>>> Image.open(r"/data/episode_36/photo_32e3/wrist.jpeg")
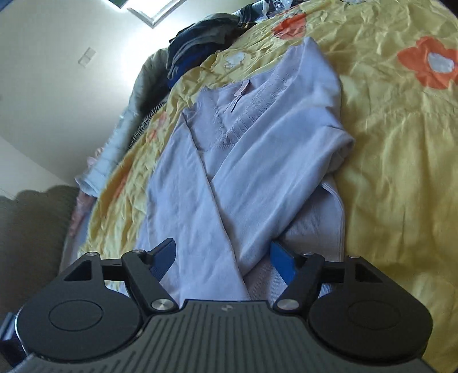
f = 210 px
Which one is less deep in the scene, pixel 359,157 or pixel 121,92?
pixel 359,157
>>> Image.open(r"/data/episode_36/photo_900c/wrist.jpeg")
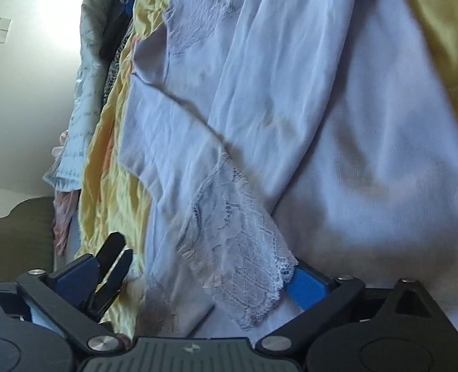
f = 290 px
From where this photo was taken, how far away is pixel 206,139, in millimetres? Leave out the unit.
220
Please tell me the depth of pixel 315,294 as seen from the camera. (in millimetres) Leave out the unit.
98
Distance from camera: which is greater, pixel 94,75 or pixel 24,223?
pixel 24,223
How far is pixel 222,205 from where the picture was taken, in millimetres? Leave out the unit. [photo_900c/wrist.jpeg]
187
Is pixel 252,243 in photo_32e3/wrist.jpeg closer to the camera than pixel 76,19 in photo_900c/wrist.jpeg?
Yes
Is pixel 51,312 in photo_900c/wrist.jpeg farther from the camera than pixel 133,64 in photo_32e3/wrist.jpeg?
No
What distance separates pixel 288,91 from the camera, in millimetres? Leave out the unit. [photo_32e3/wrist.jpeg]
208
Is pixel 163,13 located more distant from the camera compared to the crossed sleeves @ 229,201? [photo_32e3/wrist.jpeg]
Yes
